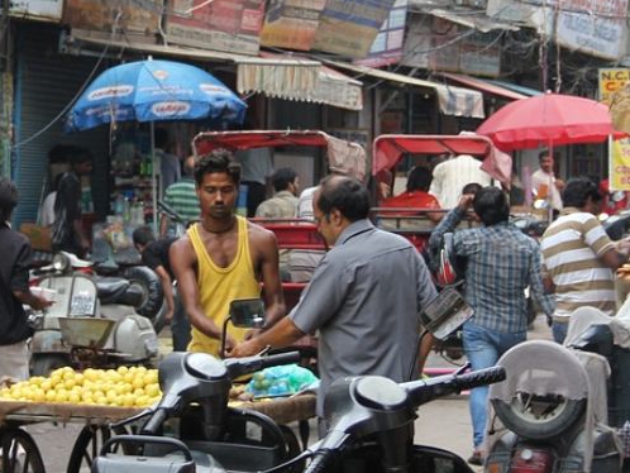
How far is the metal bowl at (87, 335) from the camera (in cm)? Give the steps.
Edges: (59, 330), (113, 331)
Actual size ≈ 33.9 cm
Size in the image = √((113 − 59)² + (331 − 330)²) = 54 px
Focal length ≈ 1890 px
Depth = focal length × actual size / size in the image = 1890 × 33.9 / 54 = 1186.5 cm
